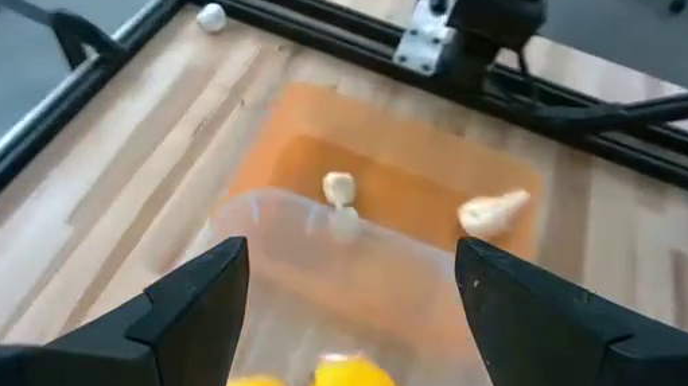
In the comparison between the spot at [326, 211] and the spot at [183, 193], the closer to the camera is the spot at [326, 211].
Relative to the camera, the spot at [535, 2] sits at a depth of 16.4 inches.
Of the spot at [53, 223] and the spot at [660, 74], the camera is farther from the spot at [660, 74].
